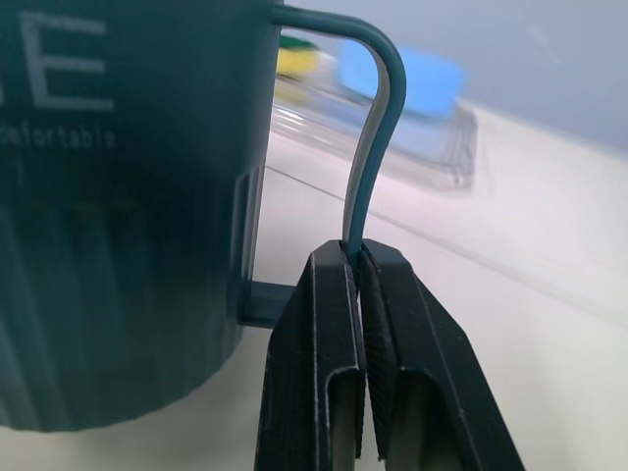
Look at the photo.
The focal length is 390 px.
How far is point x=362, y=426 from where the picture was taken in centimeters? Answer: 6.3 centimetres
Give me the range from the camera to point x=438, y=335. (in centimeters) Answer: 6.3 centimetres
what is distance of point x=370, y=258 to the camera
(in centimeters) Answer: 8.1 centimetres
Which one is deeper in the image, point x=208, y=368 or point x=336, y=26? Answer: point x=208, y=368
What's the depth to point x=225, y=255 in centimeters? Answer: 7.9 centimetres
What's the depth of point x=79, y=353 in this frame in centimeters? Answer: 7.2 centimetres
